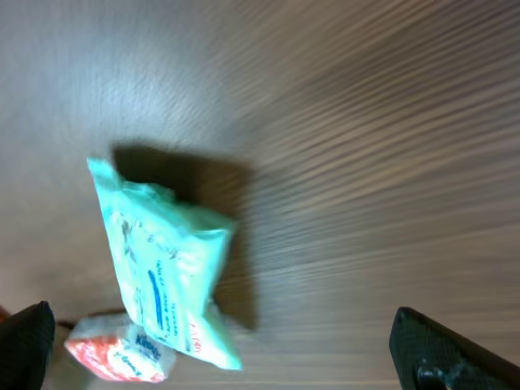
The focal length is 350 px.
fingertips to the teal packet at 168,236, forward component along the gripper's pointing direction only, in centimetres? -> The teal packet at 168,236: 5.8 centimetres.
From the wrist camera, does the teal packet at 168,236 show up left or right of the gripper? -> That's left.
